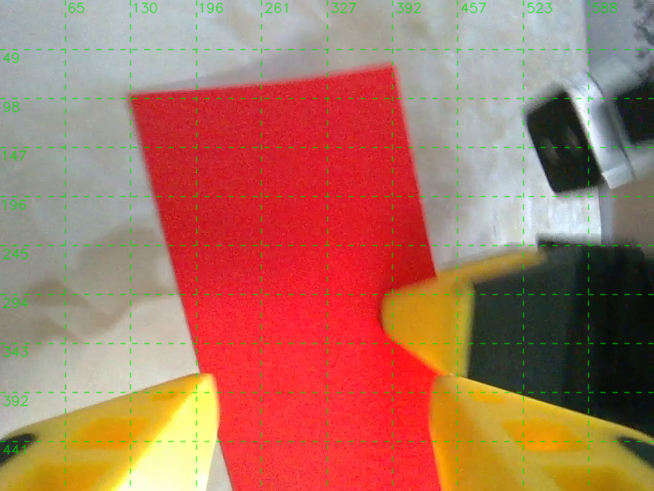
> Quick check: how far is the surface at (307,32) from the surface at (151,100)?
Approximately 3 inches.
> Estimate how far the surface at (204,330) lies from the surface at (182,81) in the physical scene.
The distance is about 3 inches.
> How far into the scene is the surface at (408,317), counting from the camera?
6 inches.
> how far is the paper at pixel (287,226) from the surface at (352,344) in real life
approx 2 inches
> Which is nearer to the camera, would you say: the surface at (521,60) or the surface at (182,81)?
The surface at (182,81) is the nearer one.
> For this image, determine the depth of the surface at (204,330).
Roughly 6 inches.
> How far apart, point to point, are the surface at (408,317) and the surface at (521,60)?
Around 12 inches, point to point.
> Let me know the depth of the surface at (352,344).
Depth: 6 inches.
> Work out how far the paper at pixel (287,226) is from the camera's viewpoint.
It's 6 inches away.
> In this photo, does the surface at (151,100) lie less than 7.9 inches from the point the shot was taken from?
yes
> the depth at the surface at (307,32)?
Close to 7 inches.
